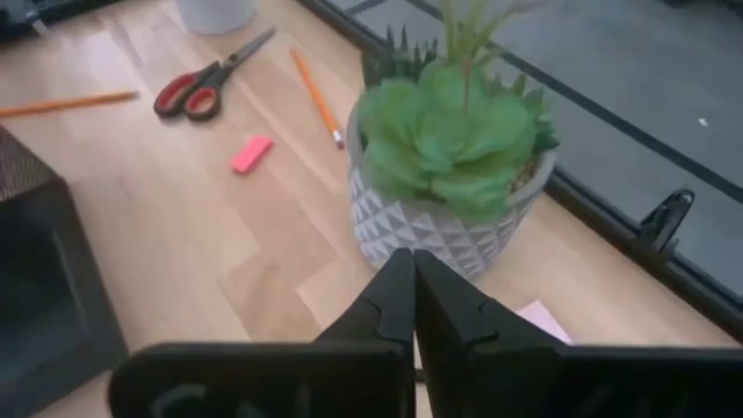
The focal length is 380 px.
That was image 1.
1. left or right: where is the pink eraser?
Left.
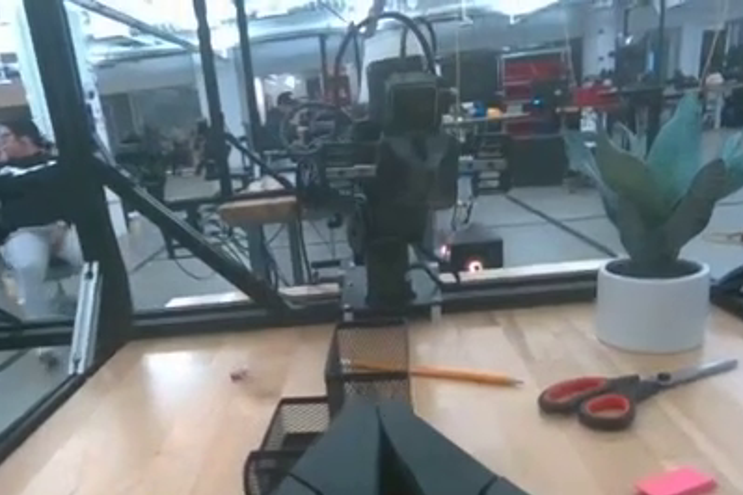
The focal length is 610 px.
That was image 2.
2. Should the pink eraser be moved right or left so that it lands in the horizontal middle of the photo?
Left.
